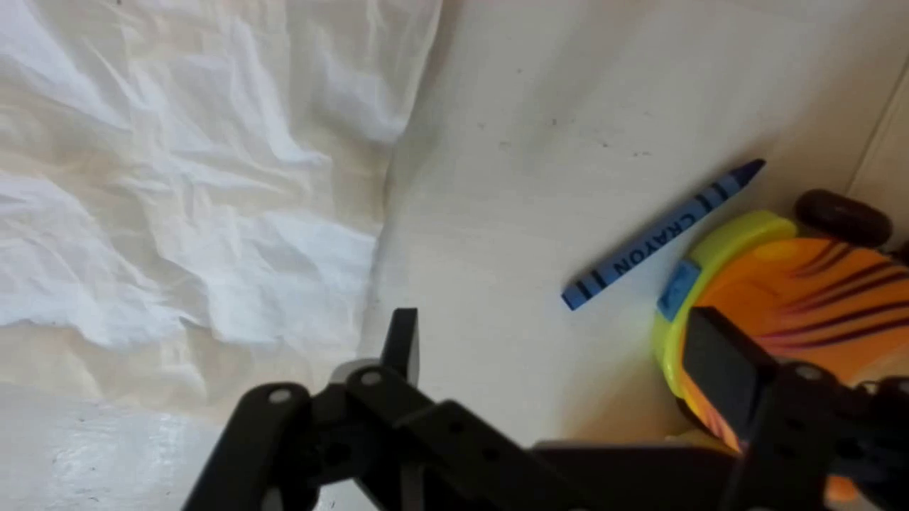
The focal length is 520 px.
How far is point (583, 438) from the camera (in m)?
0.23
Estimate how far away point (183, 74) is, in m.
0.15
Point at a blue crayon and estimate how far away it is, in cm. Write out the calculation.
Position in the image: (673, 224)
Edges: (565, 302), (764, 160)
Size in pixels = sqrt((764 - 565)^2 + (302 - 160)^2) = 244 px
Actual size: about 8.6 cm
Depth = focal length * actual size / size in pixels = 520 * 8.6 / 244 = 18.3 cm
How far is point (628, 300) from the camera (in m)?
0.20
